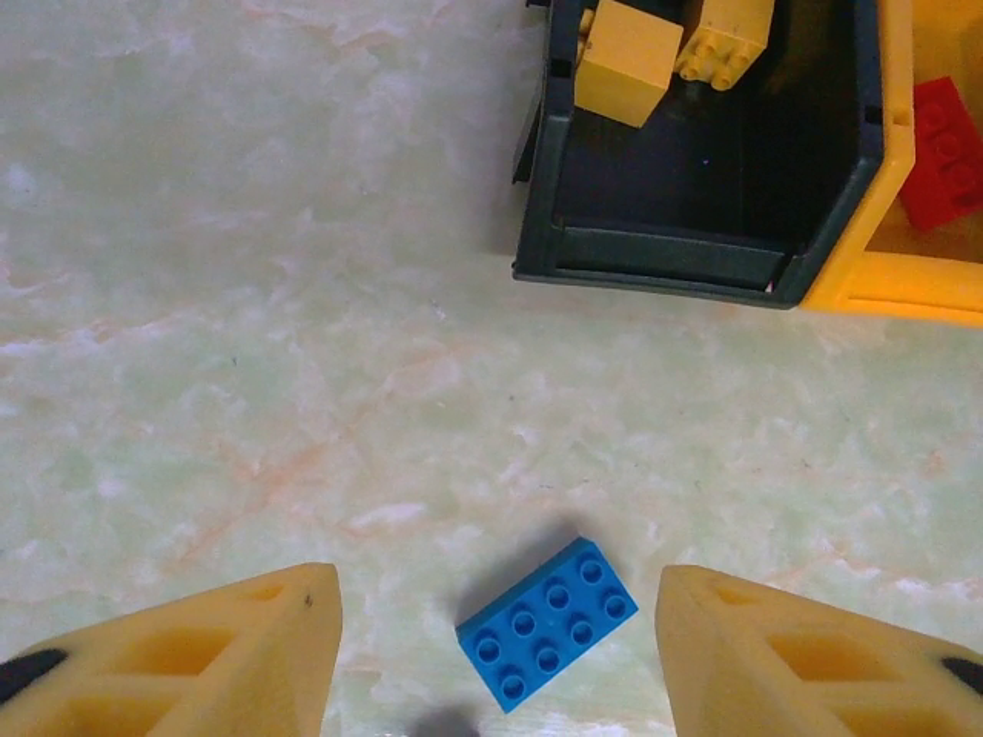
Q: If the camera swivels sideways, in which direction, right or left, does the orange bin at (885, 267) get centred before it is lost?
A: right
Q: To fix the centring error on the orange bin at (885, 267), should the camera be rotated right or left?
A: right
